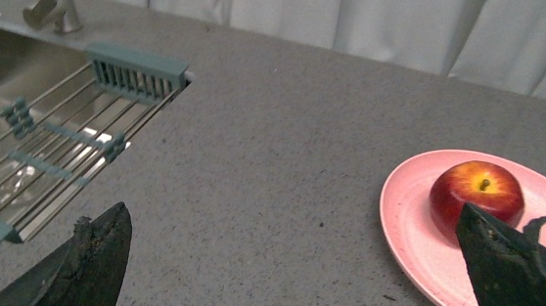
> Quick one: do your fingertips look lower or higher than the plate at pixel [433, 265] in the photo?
The fingertips are higher in the photo.
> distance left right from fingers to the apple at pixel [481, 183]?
Close to 20.3 centimetres right.
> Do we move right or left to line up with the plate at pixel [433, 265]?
Right.
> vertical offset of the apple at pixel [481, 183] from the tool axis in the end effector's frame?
The gripper's vertical error to the apple at pixel [481, 183], expressed in its own frame, is 14.6 centimetres down.
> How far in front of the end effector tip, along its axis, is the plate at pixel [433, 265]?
18.7 centimetres ahead.
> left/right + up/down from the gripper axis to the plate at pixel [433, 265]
Move the gripper 16.4 centimetres right and 22.1 centimetres down.
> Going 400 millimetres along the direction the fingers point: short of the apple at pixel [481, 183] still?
Nope
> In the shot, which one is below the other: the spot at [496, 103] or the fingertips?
The fingertips appear below the spot at [496, 103] in the shot.
